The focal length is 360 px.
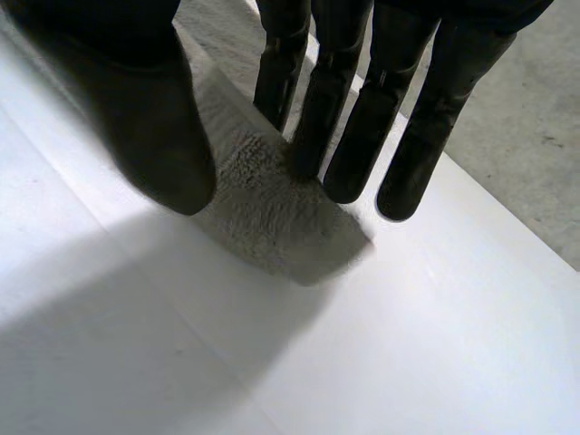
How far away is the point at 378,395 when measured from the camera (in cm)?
16.6

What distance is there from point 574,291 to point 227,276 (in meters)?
0.485

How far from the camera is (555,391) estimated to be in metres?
0.252

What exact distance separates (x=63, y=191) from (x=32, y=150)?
0.99 inches

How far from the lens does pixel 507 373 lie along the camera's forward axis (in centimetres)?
23.2

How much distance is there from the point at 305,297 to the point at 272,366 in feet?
0.140

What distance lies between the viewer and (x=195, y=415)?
12.2cm

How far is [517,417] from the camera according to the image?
0.683 feet

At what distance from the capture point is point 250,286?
0.169 m

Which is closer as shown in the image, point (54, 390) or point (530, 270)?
point (54, 390)

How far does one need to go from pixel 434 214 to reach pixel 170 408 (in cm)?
31.2

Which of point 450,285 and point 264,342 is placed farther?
point 450,285

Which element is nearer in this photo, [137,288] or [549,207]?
[137,288]

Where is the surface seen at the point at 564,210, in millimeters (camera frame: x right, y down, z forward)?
(409, -6, 521)

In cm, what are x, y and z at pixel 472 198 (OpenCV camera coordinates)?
(25.2, -2.2, 48.1)

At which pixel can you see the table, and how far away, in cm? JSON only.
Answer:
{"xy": [408, 343], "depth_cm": 19.9}

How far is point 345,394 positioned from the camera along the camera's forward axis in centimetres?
15.8

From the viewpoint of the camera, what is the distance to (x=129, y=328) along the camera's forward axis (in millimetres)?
129
